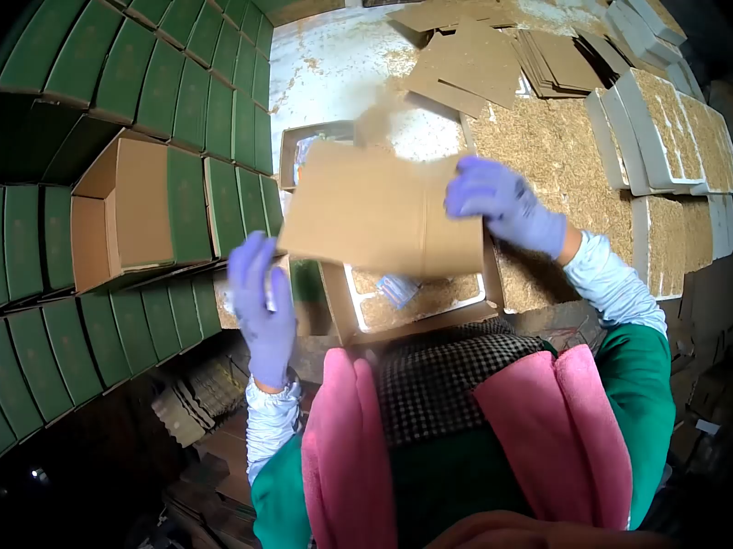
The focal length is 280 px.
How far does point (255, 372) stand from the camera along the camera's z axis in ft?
1.030

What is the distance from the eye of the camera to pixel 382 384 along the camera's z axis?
296 millimetres

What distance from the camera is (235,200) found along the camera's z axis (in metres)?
0.496

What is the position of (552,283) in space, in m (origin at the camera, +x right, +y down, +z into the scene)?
(0.410, 0.023, 0.522)

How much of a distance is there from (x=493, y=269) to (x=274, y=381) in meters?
0.460

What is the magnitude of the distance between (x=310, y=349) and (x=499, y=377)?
144.4 centimetres

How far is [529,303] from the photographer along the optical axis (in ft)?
1.725

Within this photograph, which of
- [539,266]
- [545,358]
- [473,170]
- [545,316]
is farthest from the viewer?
[545,316]

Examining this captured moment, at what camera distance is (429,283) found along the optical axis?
49.6cm

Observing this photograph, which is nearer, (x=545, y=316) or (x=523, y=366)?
(x=523, y=366)

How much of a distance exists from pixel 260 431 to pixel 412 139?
0.657 meters

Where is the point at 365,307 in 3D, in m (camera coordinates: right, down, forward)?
(-0.003, 0.058, 0.487)

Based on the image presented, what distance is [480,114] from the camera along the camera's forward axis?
505mm

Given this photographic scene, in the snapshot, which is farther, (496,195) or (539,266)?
(539,266)

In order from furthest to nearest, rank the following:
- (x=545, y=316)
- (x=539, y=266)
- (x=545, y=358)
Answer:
(x=545, y=316) → (x=539, y=266) → (x=545, y=358)

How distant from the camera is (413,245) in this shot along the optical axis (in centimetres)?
31.8

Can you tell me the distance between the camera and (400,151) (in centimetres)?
61.0

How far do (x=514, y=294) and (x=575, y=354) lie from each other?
339 mm

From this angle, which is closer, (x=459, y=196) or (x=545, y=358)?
(x=545, y=358)

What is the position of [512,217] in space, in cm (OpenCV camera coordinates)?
(15.8, -6.1, 27.1)

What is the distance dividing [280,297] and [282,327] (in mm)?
34

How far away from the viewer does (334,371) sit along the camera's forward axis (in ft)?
0.947

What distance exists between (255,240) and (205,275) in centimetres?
50.9
